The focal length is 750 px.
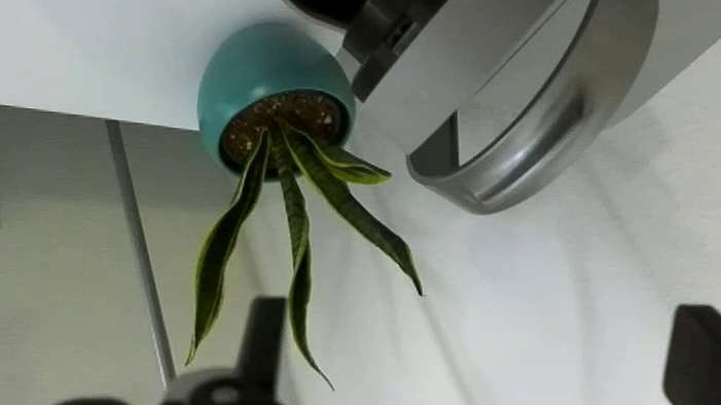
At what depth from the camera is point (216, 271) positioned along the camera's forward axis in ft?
2.147

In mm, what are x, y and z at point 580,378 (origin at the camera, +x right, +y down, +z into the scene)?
(228, 184, 780)

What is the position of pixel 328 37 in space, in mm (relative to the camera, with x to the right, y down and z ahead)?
(-32, -164, 762)

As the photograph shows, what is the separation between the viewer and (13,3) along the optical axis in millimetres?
623

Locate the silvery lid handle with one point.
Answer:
(628, 42)

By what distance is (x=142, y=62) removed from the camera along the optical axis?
71.8cm

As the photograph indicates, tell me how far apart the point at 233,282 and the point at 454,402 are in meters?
0.502

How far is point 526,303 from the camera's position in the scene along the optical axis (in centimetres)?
84.0

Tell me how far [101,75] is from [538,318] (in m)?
0.516

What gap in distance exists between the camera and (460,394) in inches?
35.80

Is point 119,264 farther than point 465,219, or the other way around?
point 119,264

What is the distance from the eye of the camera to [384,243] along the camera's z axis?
59.7cm

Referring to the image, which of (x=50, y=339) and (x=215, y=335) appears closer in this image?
(x=50, y=339)

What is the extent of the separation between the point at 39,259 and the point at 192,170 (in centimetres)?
32.9

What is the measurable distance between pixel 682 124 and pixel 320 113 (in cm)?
33.8

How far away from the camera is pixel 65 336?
111.7cm

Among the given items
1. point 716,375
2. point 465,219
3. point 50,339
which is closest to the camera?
point 716,375

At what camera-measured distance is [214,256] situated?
0.656 meters
